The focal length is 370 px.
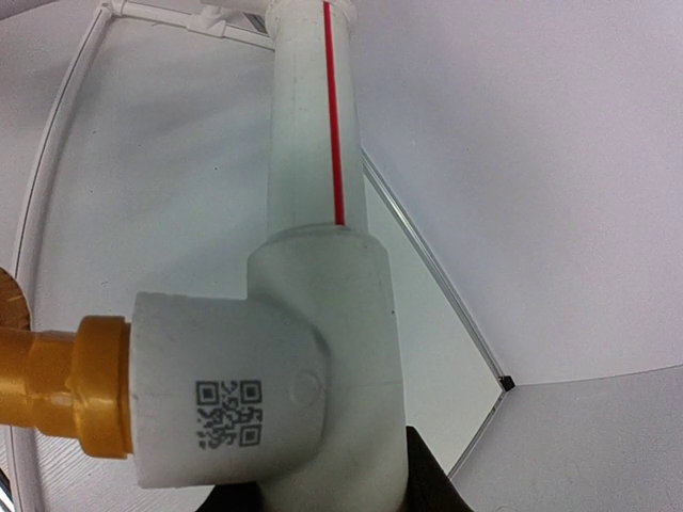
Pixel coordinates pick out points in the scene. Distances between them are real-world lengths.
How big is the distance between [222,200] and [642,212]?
23.16 inches

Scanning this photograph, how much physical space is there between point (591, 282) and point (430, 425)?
35.1cm

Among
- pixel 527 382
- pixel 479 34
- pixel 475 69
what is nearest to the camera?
pixel 479 34

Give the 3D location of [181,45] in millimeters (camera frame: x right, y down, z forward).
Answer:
(-265, -370, 533)

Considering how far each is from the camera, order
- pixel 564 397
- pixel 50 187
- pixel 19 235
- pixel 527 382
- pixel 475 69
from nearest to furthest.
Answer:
1. pixel 19 235
2. pixel 50 187
3. pixel 475 69
4. pixel 564 397
5. pixel 527 382

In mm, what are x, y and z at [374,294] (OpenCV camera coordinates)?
(8, 7, 73)

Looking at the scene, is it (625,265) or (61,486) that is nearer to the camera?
(61,486)

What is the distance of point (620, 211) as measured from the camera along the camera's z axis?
15.77 inches

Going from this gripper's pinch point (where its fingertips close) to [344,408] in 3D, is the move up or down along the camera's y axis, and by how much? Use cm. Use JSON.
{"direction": "up", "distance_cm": 2.4}

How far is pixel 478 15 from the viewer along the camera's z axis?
0.41 m

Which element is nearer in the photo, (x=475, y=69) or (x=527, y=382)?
(x=475, y=69)

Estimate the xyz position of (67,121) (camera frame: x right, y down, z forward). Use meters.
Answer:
(-0.376, -0.192, 0.402)

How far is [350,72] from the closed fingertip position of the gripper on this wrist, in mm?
106

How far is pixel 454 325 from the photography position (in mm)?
647

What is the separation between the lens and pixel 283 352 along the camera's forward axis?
0.06m

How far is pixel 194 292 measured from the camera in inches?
17.30

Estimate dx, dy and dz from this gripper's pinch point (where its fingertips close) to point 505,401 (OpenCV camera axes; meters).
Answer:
(0.350, 0.246, 0.567)

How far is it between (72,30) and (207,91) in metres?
0.29

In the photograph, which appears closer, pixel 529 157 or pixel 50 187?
pixel 50 187

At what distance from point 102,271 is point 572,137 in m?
0.63

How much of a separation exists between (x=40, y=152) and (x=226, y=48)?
372mm

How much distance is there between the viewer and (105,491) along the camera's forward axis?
308 millimetres

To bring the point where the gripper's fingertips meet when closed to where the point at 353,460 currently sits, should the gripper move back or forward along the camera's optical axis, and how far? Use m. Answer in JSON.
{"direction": "back", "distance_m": 0.034}

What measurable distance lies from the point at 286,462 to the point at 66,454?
42.8cm

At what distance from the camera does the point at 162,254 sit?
43.2 centimetres

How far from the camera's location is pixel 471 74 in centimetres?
46.4

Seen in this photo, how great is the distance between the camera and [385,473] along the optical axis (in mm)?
62
